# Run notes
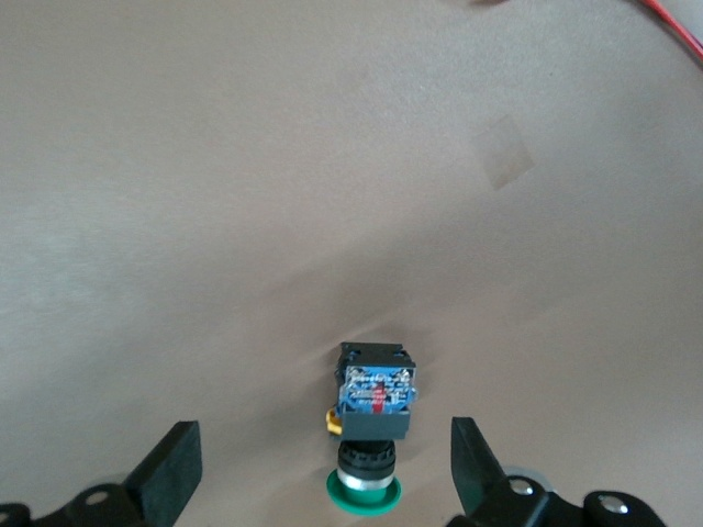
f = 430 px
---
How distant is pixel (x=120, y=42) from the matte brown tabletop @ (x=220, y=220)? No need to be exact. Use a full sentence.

The straight-line distance between the matte brown tabletop @ (x=220, y=220) and pixel (x=120, y=42) is 8 centimeters.

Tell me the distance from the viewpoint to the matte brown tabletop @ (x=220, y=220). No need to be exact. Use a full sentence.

Measured from the camera, the matte brown tabletop @ (x=220, y=220) is 20 centimeters away.

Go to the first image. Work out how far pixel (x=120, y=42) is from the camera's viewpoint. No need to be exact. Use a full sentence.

Pixel (x=120, y=42) lies at roughly 18 centimeters from the camera.

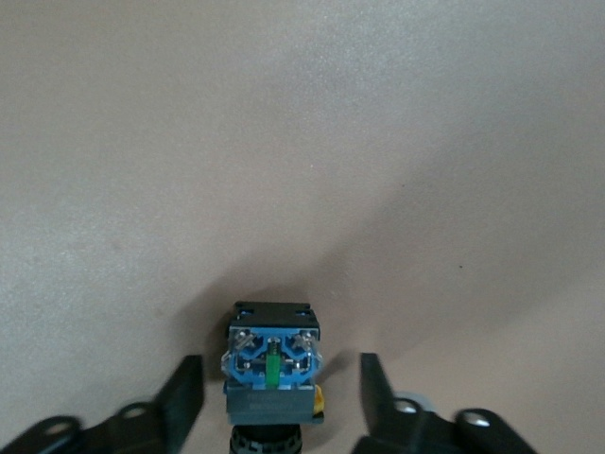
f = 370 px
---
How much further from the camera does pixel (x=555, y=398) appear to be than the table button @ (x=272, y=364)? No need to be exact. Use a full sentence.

Relative to the table button @ (x=272, y=364), pixel (x=555, y=398) is further back by 5 centimeters.

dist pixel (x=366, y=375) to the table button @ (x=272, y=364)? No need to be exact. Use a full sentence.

The segment joining pixel (x=366, y=375) and the table button @ (x=272, y=364) has a length of 4 centimeters.

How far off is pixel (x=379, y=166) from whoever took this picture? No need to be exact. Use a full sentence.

The depth of pixel (x=379, y=166) is 16 centimeters.

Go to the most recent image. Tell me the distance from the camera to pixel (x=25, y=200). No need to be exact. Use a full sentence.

The camera sees pixel (x=25, y=200) at a depth of 14 centimeters.

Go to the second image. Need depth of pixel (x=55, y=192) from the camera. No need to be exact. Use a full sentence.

In camera coordinates, pixel (x=55, y=192) has a depth of 14 centimeters.

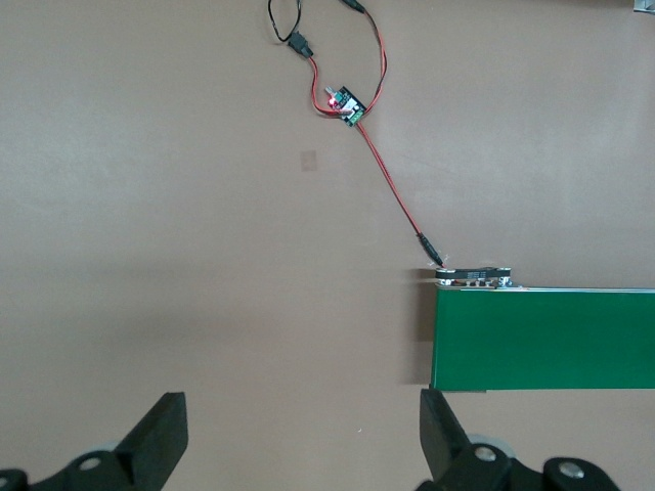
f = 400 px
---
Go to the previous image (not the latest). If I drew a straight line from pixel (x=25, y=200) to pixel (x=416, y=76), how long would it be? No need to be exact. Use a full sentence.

The estimated distance from pixel (x=416, y=76) to pixel (x=25, y=200) is 16 centimeters.

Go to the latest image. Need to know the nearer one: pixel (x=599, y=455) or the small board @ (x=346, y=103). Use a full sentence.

Measured from the camera, the closer of pixel (x=599, y=455) and the small board @ (x=346, y=103) is the small board @ (x=346, y=103).

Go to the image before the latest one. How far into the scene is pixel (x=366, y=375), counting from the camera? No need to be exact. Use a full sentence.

The picture puts pixel (x=366, y=375) at a depth of 14 centimeters.

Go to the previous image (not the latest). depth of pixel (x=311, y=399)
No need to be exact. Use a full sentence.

The estimated depth of pixel (x=311, y=399) from the camera is 13 centimeters.

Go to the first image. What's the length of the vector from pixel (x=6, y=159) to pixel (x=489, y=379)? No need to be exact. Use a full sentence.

From pixel (x=6, y=159) to pixel (x=489, y=379) it is 25 centimeters.

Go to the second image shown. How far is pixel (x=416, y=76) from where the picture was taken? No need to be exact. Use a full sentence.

The picture puts pixel (x=416, y=76) at a depth of 15 centimeters.

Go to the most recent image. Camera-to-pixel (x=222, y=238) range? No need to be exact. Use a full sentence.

Along the camera's viewing axis, pixel (x=222, y=238) is 60 centimeters out.

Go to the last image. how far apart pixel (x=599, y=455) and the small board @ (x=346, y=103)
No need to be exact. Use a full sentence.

The small board @ (x=346, y=103) lies at a distance from pixel (x=599, y=455) of about 73 centimeters.

